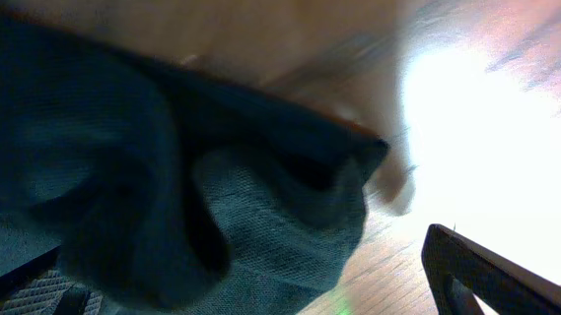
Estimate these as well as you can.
(1) Estimate how far the garment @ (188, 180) sits to the left or right of the gripper tips.
Solution: It's 0.018 m left.
(2) Along the viewing direction, how far away is the garment?
Solution: Estimated at 0.076 m.
